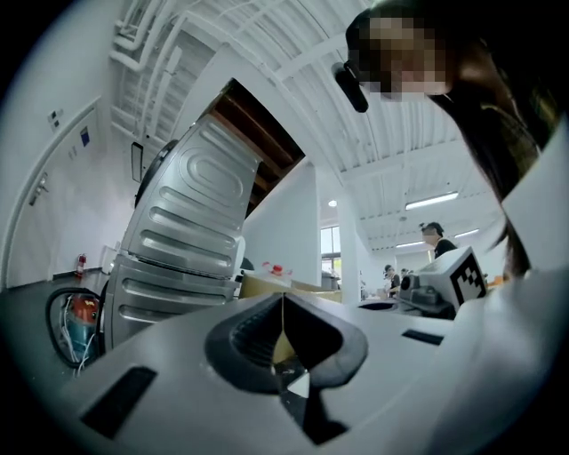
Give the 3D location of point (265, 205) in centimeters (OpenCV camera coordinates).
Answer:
(-27.5, -32.5, 197.3)

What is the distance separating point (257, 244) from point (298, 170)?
120.6 centimetres

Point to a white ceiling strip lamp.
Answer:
(431, 200)

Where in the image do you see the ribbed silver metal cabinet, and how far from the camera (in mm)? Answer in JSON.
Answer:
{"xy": [182, 240], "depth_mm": 447}

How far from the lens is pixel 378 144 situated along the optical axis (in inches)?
57.86

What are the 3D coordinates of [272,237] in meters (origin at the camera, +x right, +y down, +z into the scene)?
(-0.140, 0.128, 1.647)

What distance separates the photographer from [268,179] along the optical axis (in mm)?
1854

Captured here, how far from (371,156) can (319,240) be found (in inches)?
62.38

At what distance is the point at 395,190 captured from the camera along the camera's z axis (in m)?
2.238

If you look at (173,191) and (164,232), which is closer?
(164,232)

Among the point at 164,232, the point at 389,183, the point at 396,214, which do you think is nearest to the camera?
the point at 164,232

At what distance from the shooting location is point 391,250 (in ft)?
13.713

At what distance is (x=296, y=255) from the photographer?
135.1 centimetres

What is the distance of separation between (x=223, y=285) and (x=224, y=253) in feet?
0.477

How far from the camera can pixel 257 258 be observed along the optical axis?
1678 millimetres

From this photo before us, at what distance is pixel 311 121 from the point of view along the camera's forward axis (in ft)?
4.081

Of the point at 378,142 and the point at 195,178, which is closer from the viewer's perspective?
the point at 195,178

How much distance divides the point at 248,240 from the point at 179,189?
150.2cm

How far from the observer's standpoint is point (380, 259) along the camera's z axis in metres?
4.316
